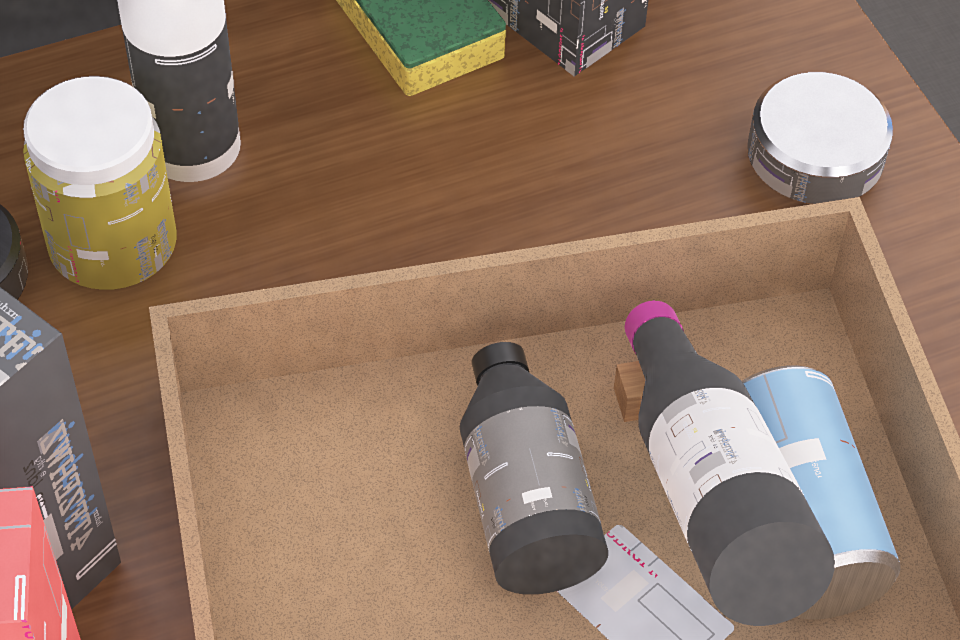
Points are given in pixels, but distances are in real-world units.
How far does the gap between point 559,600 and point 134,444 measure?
0.25 metres

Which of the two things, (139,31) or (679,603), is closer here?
(679,603)

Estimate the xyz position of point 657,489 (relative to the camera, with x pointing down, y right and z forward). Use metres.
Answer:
(0.093, 0.097, 1.091)

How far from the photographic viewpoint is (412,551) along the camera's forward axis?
3.495 ft

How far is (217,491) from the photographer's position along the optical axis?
1.08m

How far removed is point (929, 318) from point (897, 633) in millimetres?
211

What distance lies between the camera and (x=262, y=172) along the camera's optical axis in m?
1.22

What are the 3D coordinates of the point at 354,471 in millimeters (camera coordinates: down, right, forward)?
(83, -69, 1094)

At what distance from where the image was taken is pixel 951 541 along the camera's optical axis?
103.9cm

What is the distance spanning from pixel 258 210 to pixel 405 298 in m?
0.15

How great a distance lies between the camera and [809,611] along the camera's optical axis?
1030 mm

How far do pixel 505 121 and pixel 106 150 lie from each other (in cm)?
27.6

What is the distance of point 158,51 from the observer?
112.5cm

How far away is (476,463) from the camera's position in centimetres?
104.8

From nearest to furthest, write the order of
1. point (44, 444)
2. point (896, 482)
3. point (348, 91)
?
point (44, 444), point (896, 482), point (348, 91)

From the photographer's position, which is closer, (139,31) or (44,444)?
(44,444)

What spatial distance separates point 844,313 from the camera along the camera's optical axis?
1.15 meters
